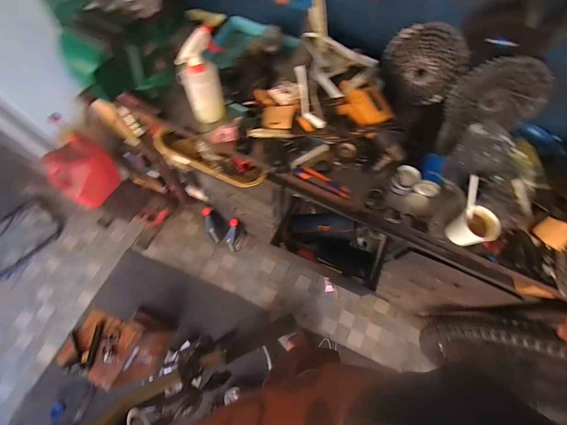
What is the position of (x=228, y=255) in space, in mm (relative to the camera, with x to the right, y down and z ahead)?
(-300, 233, 1562)

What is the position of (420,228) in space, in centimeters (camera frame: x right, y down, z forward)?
(32.8, 3.9, 69.1)

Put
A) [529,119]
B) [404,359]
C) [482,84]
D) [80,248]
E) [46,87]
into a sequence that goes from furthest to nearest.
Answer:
[80,248]
[404,359]
[46,87]
[529,119]
[482,84]

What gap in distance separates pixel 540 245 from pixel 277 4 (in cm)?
88.2

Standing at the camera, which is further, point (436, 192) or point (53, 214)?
point (53, 214)

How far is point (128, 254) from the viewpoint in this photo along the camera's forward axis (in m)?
1.540

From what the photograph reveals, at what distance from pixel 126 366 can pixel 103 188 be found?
2.464ft

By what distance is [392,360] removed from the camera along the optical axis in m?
1.386

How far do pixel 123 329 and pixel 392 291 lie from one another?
110.0 centimetres

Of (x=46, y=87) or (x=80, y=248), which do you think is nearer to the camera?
(x=46, y=87)

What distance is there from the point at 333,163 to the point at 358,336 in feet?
3.383

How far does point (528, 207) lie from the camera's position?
27.16 inches

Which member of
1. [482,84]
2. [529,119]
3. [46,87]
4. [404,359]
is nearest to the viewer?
[482,84]

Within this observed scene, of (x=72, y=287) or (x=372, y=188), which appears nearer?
(x=372, y=188)

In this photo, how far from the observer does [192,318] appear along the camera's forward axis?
4.617ft

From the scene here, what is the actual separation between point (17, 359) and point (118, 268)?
1.791 feet

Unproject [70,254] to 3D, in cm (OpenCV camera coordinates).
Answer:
(-111.4, 22.2, 150.8)

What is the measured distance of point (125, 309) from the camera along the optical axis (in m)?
1.434

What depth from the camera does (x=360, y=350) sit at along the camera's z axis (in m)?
1.397

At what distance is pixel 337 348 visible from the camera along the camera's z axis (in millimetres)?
1383

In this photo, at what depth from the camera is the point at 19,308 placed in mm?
1376

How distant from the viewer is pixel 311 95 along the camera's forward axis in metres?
0.719

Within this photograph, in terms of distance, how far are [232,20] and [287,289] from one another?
1186mm
